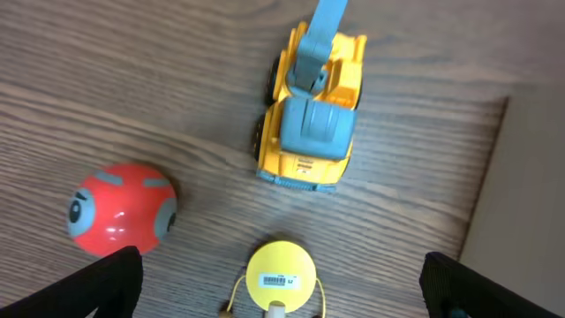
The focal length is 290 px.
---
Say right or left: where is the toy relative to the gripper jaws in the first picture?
left
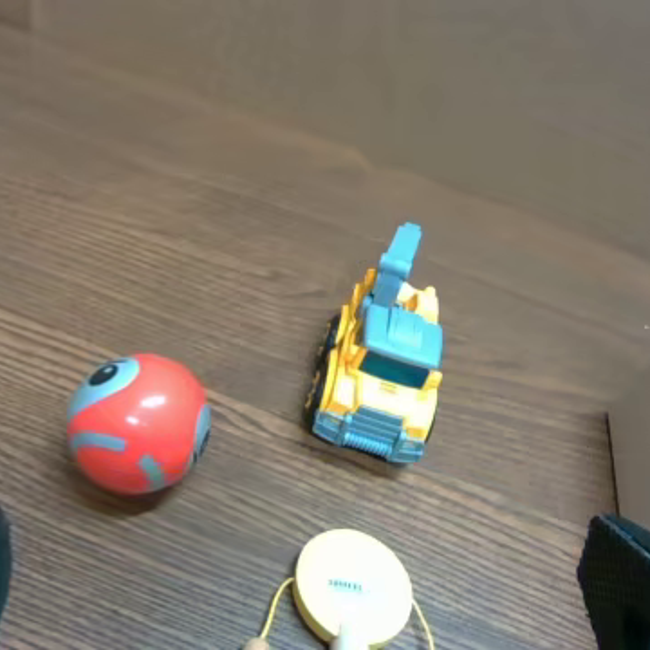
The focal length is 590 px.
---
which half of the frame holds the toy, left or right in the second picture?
left
